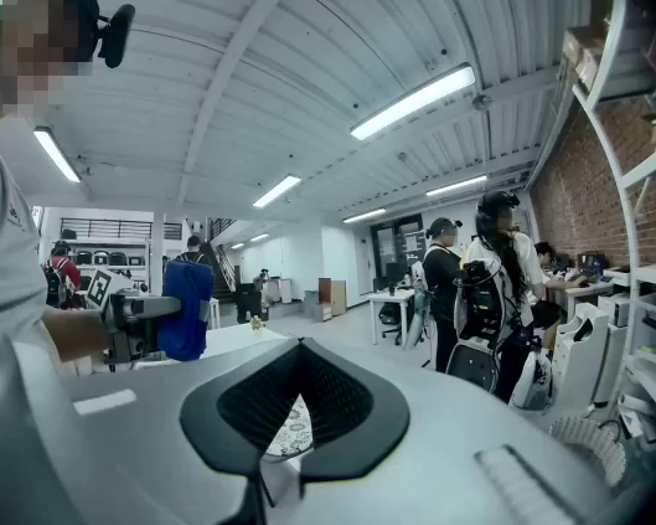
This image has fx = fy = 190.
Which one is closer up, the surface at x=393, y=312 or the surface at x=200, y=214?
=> surface at x=393, y=312
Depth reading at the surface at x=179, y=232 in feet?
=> 19.4
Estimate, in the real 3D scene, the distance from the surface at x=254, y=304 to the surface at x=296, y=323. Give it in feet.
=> 5.1
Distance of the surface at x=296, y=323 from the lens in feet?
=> 13.9
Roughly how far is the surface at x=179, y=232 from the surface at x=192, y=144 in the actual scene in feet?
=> 20.2
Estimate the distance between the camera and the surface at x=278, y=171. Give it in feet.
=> 9.1
